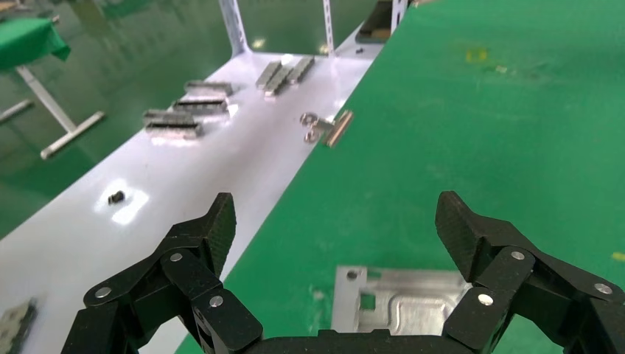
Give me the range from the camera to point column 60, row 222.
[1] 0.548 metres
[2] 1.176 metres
[1]
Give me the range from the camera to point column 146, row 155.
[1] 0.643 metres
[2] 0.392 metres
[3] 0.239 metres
[1]
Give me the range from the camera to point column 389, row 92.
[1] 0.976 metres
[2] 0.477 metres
[2]
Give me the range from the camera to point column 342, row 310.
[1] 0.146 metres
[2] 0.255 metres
[2]
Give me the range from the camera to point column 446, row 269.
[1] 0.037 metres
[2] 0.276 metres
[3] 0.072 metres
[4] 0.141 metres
[2]
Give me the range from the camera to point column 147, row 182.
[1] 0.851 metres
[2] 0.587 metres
[2]
